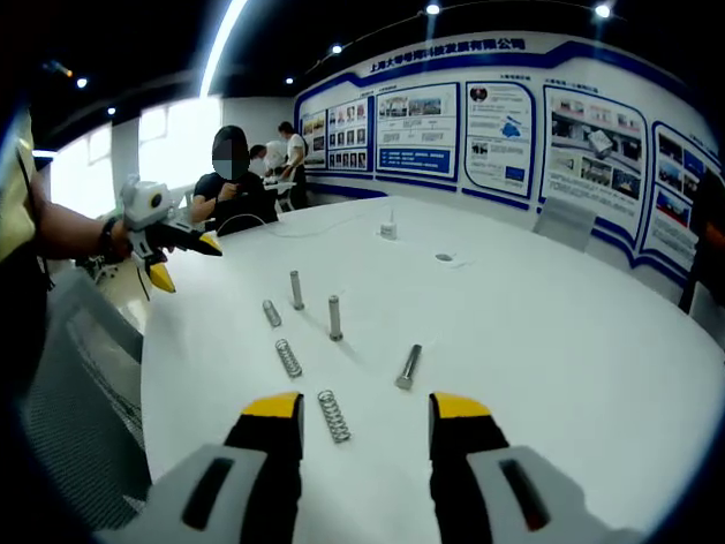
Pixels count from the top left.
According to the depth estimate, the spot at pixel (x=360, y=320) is 32.5 cm from the camera.
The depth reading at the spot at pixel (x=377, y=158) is 288.2 cm.
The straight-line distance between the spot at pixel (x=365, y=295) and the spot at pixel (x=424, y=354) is 14.7 cm.
